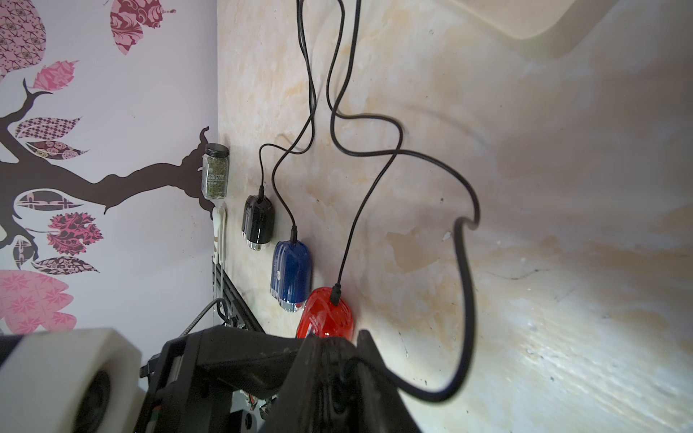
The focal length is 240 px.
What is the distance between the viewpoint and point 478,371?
0.14 metres

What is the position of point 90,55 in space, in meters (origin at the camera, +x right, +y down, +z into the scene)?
(-0.486, -0.280, 0.474)

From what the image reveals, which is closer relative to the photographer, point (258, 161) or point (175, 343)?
point (175, 343)

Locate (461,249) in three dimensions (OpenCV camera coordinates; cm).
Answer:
(7.5, 2.3, 14.6)

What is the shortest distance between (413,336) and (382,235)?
0.07m

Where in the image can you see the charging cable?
(465, 281)

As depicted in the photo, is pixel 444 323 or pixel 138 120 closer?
pixel 444 323

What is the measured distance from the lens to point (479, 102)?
0.13 m

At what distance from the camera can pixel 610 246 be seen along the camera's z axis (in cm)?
9.9

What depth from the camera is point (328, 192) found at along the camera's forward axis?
0.809ft

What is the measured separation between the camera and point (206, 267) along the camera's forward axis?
68.1 centimetres

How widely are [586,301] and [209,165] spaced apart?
1.798 feet

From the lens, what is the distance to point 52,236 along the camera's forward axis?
0.49m

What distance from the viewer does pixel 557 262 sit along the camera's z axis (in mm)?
112

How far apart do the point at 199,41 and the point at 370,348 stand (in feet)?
2.38

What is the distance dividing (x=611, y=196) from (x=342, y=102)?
18.6cm

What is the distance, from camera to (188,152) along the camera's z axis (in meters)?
0.61

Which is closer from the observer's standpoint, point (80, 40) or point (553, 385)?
point (553, 385)
